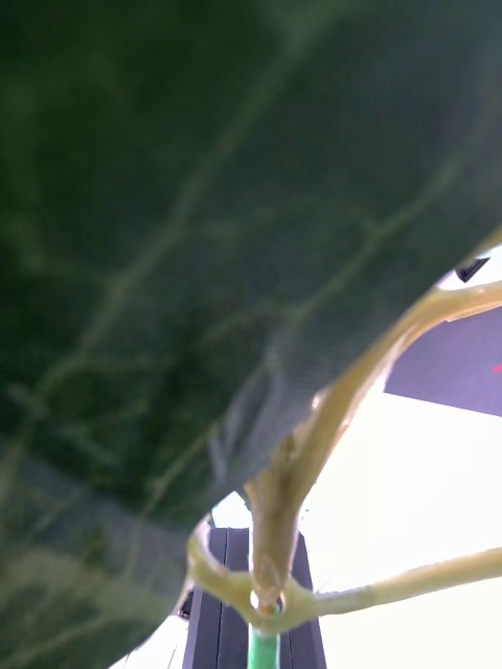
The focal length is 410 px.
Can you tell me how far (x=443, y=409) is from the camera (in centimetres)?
64.8

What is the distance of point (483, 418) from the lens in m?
0.583

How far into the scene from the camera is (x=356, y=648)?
42.0 centimetres

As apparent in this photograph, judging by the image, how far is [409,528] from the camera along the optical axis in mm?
502

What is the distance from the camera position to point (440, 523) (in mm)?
484

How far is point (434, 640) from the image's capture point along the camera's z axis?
38.7 cm

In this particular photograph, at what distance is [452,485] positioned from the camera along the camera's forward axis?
51.9 centimetres

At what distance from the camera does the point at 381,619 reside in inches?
16.97
